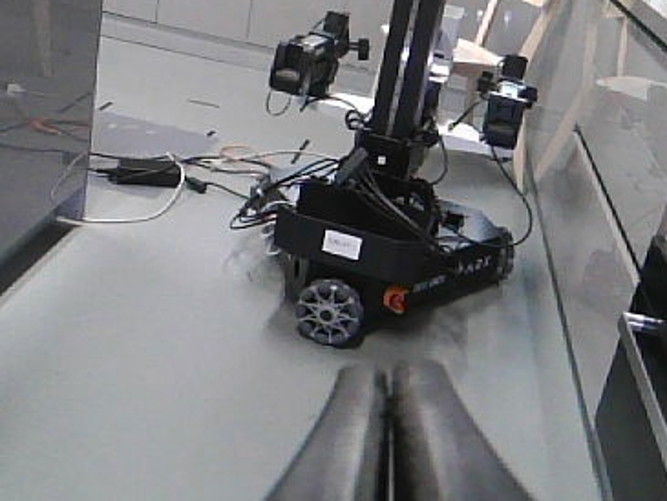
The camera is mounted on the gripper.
measured depth of the spot at pixel (371, 361) = 6.5 feet.
the spot at pixel (161, 99) observed depth = 11.3 feet.
the spot at pixel (170, 24) distance from lens = 13.4 feet.
the spot at pixel (465, 353) depth (from camera) = 6.8 feet.
the spot at pixel (426, 242) depth value = 6.6 feet.
